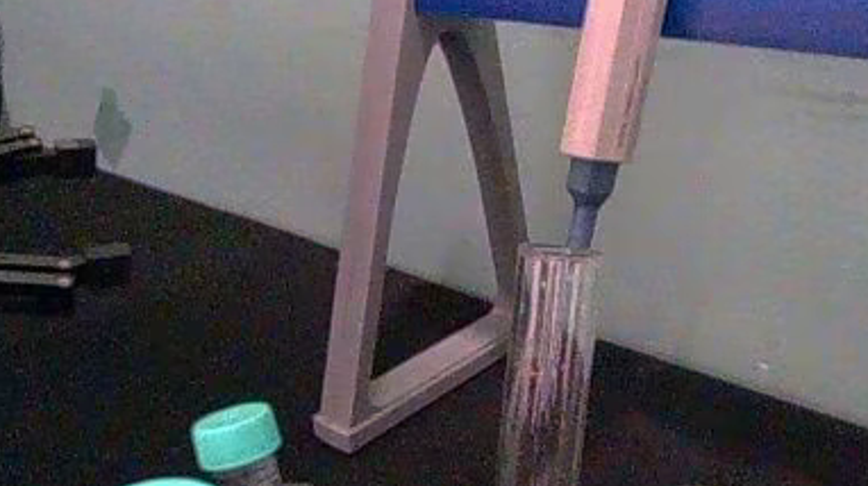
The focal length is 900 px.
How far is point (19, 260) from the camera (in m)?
0.352
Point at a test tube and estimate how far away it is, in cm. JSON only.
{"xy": [553, 341], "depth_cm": 18.1}
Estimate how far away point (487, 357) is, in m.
0.496
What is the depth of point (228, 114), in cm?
71.2
